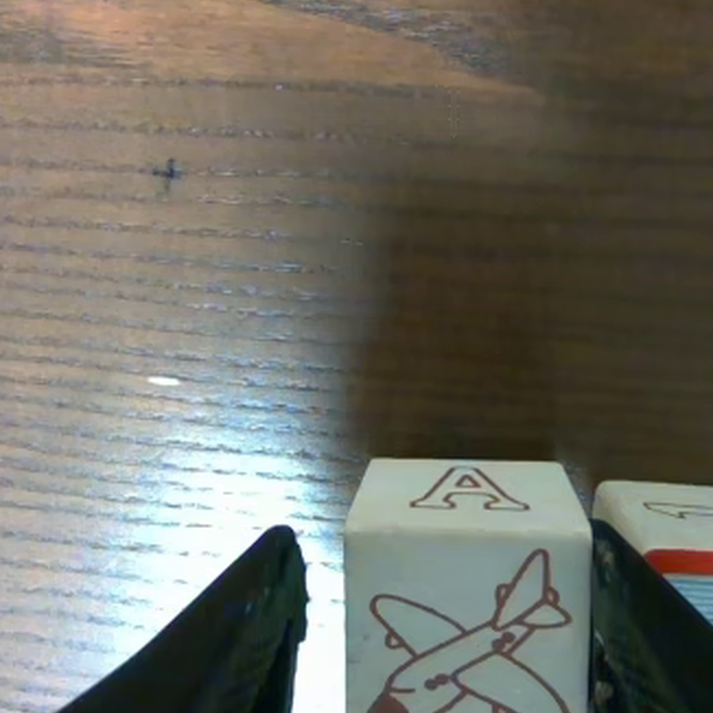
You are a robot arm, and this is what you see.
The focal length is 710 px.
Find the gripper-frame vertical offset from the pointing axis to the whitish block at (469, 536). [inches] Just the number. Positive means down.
-0.5
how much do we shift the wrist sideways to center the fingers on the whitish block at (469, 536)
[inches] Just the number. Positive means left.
-0.2
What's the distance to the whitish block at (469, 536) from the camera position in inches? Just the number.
3.3
